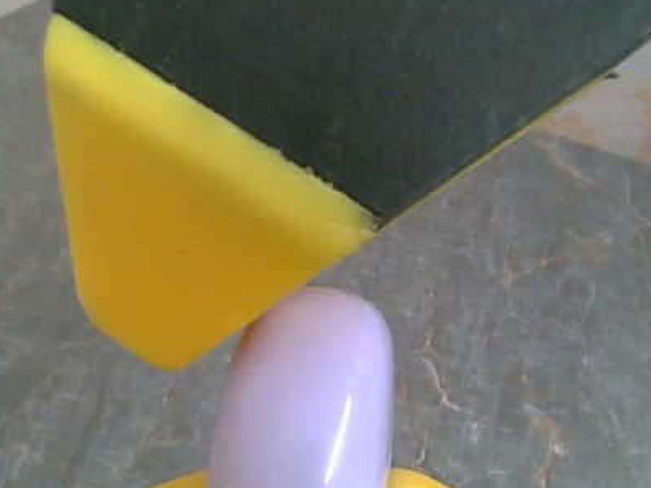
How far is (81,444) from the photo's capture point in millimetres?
326

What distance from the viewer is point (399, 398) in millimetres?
373

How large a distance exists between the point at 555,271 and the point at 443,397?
0.495ft

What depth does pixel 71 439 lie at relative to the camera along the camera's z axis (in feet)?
1.075

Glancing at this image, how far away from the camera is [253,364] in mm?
71

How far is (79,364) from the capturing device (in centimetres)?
36.2

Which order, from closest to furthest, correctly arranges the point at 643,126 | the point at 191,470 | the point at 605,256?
the point at 191,470
the point at 605,256
the point at 643,126

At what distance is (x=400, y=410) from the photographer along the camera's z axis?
368 millimetres

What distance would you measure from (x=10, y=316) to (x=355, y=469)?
1.220ft

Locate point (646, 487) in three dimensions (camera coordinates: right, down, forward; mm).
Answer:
(173, 132, 351)

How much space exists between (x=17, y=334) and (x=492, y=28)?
0.380 meters

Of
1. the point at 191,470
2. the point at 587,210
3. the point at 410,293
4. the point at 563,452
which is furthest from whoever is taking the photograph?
the point at 587,210

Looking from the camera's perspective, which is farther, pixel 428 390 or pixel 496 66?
pixel 428 390

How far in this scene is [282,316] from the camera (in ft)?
0.244

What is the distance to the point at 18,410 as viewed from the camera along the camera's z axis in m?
0.336

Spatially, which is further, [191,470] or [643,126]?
[643,126]

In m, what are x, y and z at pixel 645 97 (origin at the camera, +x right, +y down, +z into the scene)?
(0.292, -0.134, 0.612)

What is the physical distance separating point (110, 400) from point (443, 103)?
1.096 ft

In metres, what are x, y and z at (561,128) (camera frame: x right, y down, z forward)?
(0.233, -0.114, 0.659)

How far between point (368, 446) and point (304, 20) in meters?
0.043

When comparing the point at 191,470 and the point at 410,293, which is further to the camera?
the point at 410,293

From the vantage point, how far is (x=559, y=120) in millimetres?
656

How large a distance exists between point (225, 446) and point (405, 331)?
351 mm
